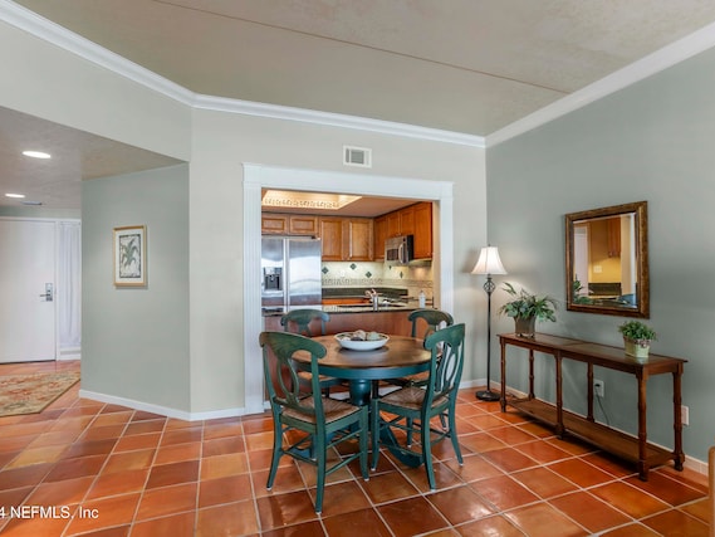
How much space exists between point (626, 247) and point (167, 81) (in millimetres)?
3598

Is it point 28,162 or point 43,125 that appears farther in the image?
point 28,162

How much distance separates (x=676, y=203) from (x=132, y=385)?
4.55 m

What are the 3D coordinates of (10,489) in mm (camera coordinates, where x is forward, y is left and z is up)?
(2219, 2002, -1277)

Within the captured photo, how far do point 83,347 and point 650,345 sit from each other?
4.85 meters

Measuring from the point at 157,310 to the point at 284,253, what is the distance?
2.18 metres

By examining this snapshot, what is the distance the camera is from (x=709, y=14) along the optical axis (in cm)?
211

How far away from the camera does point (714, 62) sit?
7.34 ft

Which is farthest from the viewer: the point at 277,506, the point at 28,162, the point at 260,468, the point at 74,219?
the point at 74,219

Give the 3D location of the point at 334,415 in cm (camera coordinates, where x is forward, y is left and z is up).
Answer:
(215, 13, -83)

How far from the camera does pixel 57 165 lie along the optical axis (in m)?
3.28

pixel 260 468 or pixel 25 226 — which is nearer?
pixel 260 468

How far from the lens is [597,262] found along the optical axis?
289 centimetres

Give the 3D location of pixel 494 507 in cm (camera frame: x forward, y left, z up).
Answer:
(201, -73, -126)

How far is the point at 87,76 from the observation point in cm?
250

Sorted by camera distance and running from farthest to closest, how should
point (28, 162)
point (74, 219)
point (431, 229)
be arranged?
1. point (74, 219)
2. point (431, 229)
3. point (28, 162)

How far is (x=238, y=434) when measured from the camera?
2951 millimetres

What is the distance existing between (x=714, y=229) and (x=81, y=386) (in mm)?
5400

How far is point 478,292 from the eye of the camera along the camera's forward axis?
4118 mm

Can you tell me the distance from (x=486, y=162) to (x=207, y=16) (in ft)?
9.95

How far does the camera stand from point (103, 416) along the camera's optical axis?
10.9ft

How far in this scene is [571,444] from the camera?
8.96ft
